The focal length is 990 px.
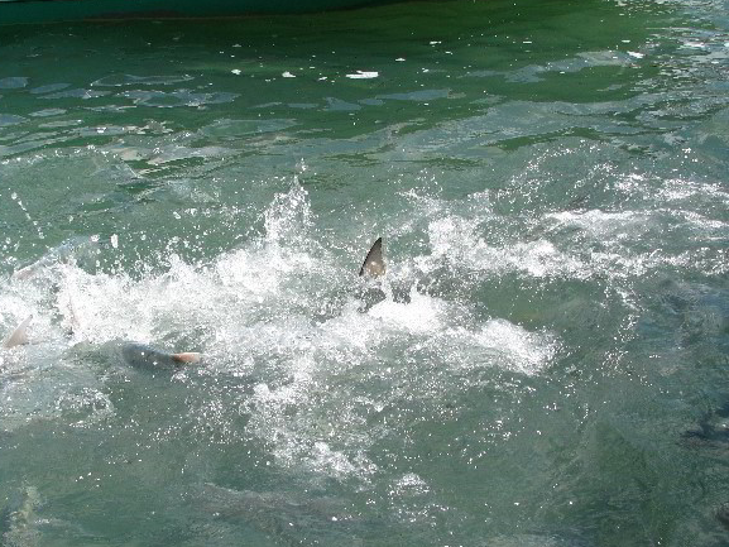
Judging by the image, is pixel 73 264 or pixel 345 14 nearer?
pixel 73 264

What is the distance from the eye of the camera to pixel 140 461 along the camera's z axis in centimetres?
467

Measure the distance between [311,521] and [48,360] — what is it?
2.05 metres

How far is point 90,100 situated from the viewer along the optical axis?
29.8 ft

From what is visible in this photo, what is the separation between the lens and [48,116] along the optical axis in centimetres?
870

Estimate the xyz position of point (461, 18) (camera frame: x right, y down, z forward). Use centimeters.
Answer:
(108, -283, 1108)

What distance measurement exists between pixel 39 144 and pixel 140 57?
2.39 meters

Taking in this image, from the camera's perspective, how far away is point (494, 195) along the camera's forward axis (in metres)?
7.06

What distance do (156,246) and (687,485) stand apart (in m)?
3.80

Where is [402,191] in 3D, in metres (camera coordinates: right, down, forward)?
(0.27, -0.59, 7.21)

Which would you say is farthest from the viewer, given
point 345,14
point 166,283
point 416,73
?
point 345,14

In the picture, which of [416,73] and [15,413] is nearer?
[15,413]

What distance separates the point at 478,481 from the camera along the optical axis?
4.45 m

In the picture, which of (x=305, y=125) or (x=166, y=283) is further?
(x=305, y=125)

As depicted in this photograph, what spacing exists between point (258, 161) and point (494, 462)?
391 centimetres

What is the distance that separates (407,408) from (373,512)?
773 mm

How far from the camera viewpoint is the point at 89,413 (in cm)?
504

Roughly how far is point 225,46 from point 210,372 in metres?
6.02

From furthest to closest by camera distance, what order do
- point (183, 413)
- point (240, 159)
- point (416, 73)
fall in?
point (416, 73)
point (240, 159)
point (183, 413)

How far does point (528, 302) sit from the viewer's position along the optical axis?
19.0 ft

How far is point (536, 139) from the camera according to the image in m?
7.92

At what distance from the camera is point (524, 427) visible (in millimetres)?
4769

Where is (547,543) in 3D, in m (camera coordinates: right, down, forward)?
(0.75, 1.11, 4.07)
